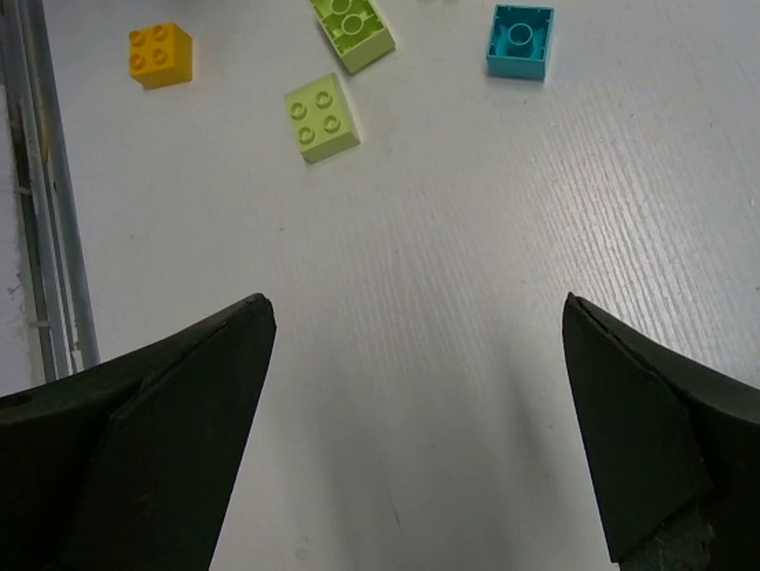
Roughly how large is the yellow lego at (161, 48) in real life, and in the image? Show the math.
Physical span ~ 3.9 cm
Edges: (161, 24), (161, 87)
Span in the image = 87 - 24 = 63 px
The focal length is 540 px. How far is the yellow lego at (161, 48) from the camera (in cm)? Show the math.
Distance = focal length * physical span / span in the image = 540 * 3.9 / 63 = 33.4 cm
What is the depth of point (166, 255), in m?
0.330
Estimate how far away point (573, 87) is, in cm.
29.9
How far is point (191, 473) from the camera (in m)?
0.102
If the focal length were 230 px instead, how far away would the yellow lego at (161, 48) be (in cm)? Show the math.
Distance = focal length * physical span / span in the image = 230 * 3.9 / 63 = 14.2 cm
